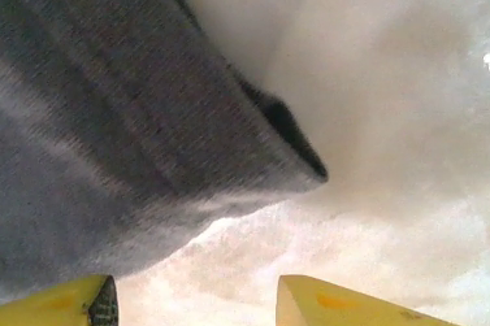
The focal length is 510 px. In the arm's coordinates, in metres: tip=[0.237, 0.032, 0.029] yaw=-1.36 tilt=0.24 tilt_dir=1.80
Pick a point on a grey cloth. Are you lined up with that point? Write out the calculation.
Grey cloth: pixel (12, 120)
Going straight down, the gripper lands at: (218, 226)
Gap right in the image ~ -0.046 m
Gap up in the image ~ 0.021 m
Image right, in the arm's axes = (cos(yaw), sin(yaw)) = (cos(-1.36), sin(-1.36)) = (0.209, -0.978)
Image up, in the arm's axes = (-sin(yaw), cos(yaw)) = (0.978, 0.209)
Move = gap right * image right + gap up * image up = -0.046 * (0.209, -0.978) + 0.021 * (0.978, 0.209) = (0.011, 0.049) m
Goal = tip + move = (0.237, 0.032) + (0.011, 0.049) = (0.248, 0.081) m
Distance to move = sqrt(0.011**2 + 0.049**2) = 0.050 m
Lined up (within 0.02 m)? 0.050 >= 0.02, so no
